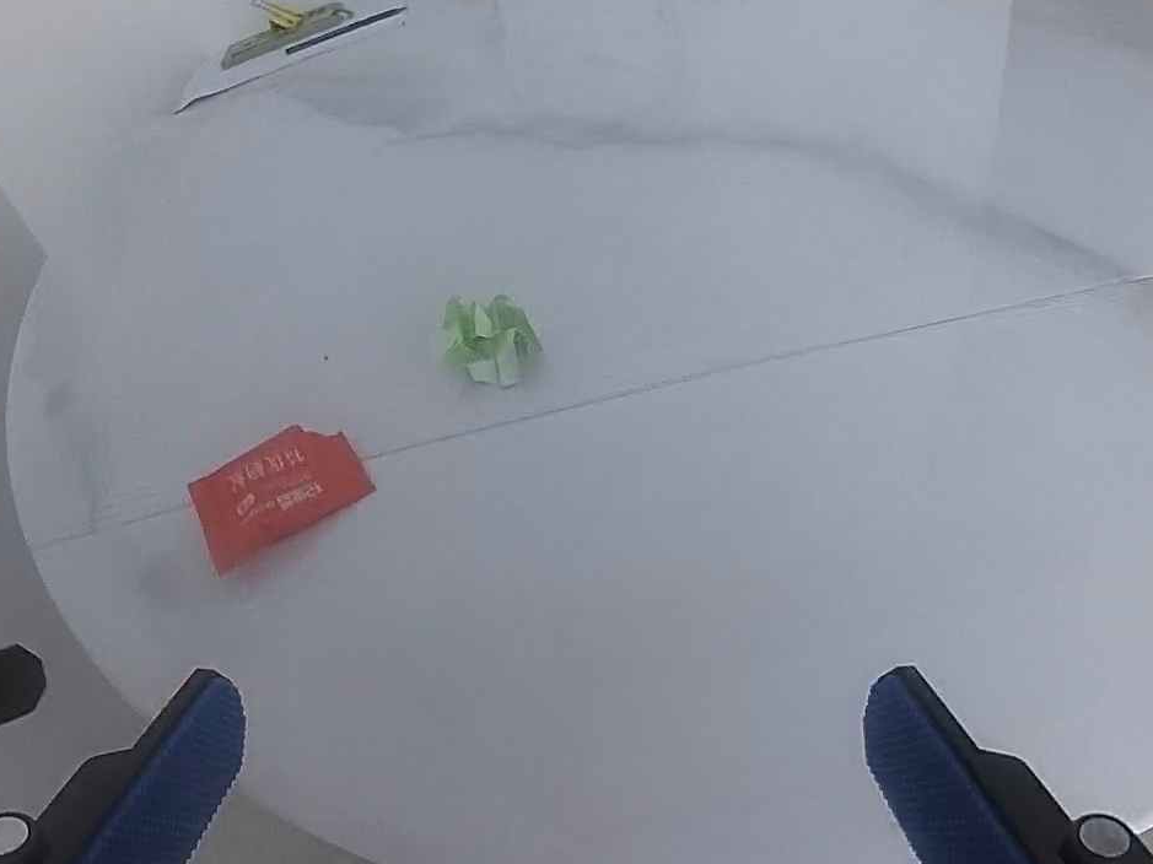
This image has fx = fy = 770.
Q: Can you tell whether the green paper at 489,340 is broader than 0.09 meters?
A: No
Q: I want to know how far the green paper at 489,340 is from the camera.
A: 0.366 meters
